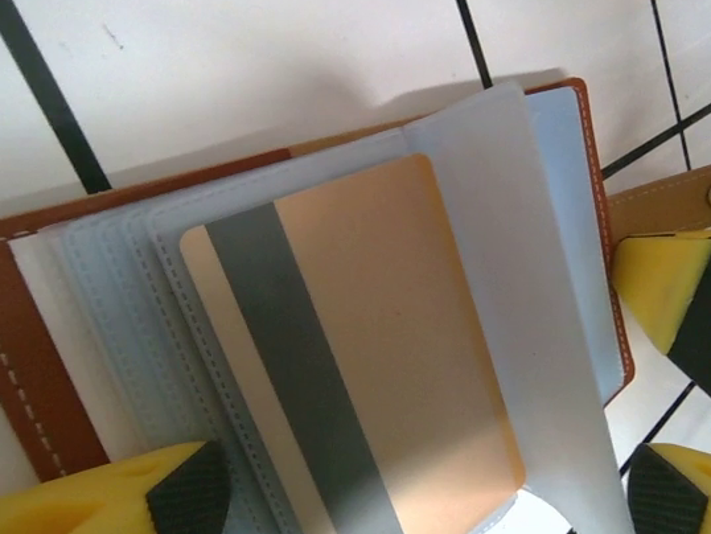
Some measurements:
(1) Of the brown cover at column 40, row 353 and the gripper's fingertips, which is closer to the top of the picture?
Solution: The brown cover at column 40, row 353
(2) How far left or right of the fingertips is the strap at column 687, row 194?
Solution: Right 8.7 centimeters
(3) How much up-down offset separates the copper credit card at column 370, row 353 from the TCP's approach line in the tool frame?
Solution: Up 1.2 centimeters
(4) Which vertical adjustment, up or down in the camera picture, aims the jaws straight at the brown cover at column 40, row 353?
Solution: Up
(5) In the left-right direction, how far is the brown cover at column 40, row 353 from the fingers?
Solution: Left 6.2 centimeters
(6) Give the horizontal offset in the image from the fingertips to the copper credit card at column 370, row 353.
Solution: Left 1.1 centimeters
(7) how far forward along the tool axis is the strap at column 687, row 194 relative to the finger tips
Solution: About 9.9 centimeters
